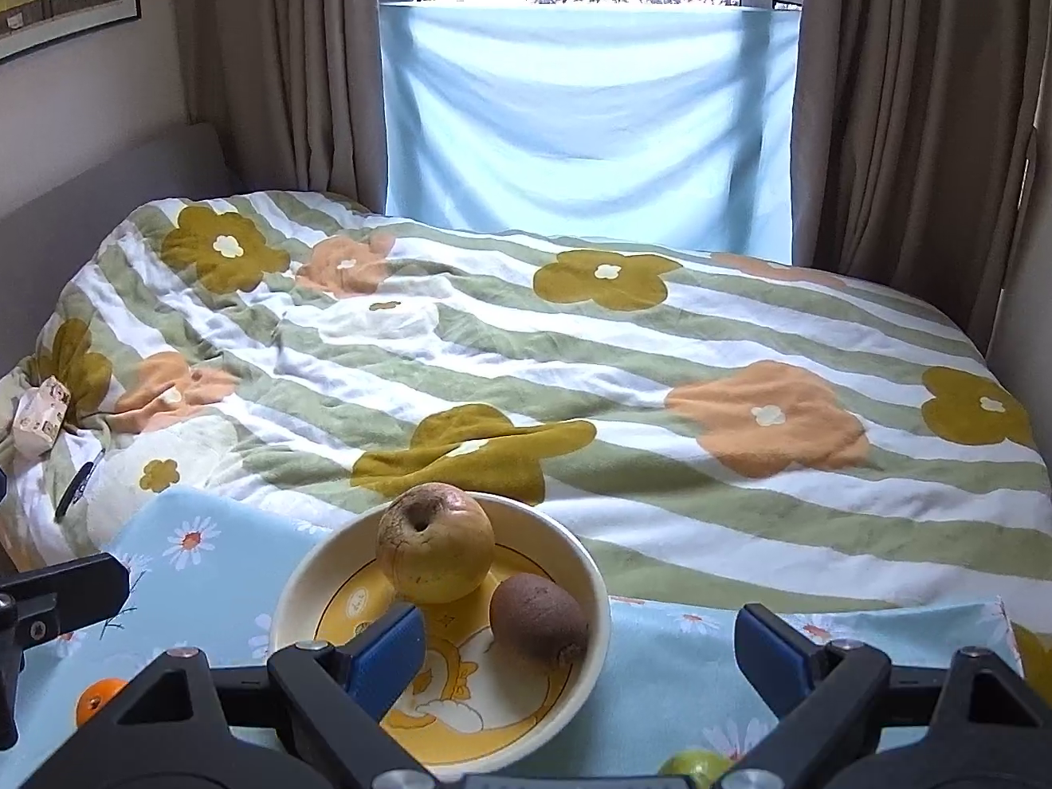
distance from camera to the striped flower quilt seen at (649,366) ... 35 inches
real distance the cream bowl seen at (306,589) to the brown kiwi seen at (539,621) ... 6 inches
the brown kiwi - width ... 2 inches
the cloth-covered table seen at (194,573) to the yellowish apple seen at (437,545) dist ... 9 inches
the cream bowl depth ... 13 inches
